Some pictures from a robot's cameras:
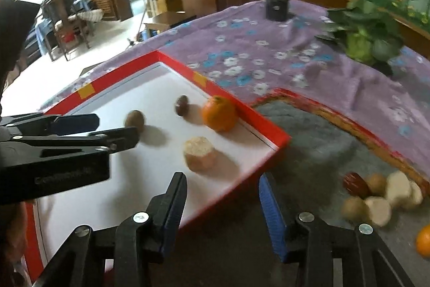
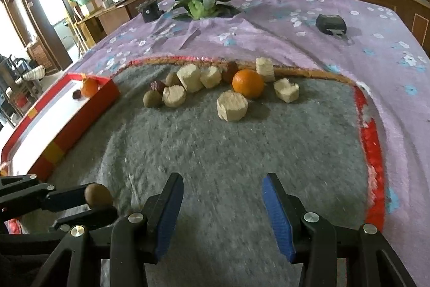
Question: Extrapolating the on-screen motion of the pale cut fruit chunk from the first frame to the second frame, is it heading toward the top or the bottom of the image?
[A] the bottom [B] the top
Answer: [B]

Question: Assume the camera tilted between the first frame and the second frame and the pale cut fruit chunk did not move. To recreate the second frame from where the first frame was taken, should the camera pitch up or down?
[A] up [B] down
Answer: [B]

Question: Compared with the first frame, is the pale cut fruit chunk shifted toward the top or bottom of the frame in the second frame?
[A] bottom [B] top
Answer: [B]

